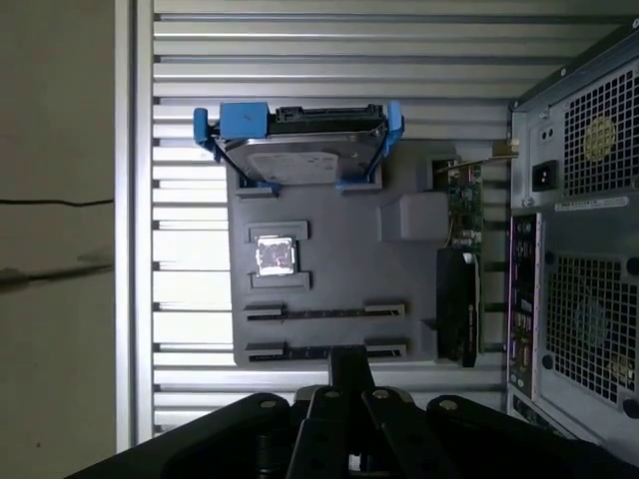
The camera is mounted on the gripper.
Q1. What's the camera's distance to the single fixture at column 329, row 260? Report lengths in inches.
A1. 14.5 inches

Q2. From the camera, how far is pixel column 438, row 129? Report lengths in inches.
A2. 14.7 inches

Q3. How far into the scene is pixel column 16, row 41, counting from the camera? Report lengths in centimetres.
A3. 116.4 centimetres

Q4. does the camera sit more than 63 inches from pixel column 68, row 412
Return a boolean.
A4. False

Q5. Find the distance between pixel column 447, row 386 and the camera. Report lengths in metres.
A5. 0.378 metres

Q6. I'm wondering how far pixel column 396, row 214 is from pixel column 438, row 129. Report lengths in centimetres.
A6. 16.6 centimetres

